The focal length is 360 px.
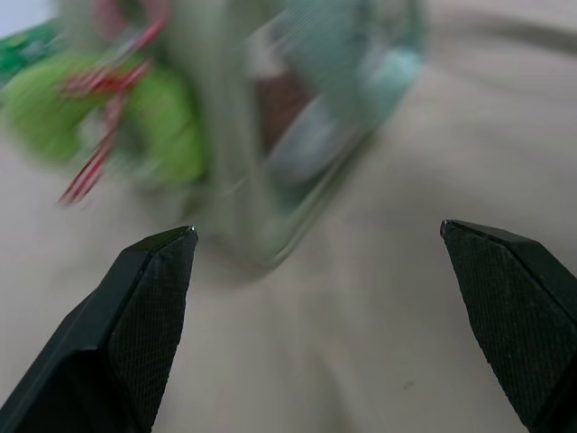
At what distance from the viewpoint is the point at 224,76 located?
13.1cm

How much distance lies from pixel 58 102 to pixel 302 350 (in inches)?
5.68

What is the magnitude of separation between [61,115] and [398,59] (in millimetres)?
230

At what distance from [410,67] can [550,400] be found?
27.8 cm

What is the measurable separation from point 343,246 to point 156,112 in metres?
0.126

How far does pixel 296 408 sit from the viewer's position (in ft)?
0.488

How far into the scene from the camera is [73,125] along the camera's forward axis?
135 mm

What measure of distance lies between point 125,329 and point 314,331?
0.125m

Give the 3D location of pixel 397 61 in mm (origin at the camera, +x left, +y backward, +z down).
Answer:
(-82, -268, -117)

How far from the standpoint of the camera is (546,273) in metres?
0.066

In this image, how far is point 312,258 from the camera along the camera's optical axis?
0.204 m

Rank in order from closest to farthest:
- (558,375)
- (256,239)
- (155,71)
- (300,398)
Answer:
(558,375) → (155,71) → (300,398) → (256,239)

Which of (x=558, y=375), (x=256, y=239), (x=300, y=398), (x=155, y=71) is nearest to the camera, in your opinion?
(x=558, y=375)

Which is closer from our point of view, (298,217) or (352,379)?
(352,379)

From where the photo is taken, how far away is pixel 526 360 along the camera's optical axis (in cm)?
6.6

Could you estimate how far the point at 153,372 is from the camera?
0.069 m

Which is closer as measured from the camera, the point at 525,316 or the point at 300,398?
the point at 525,316

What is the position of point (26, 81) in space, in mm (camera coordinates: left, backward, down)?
(97, -130, -50)

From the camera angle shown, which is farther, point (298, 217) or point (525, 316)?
point (298, 217)

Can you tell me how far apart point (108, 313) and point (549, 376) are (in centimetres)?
7.6

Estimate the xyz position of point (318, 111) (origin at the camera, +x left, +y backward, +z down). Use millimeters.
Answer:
(-16, -191, -56)

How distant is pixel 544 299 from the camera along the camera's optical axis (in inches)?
2.43

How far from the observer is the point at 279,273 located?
19.9 centimetres
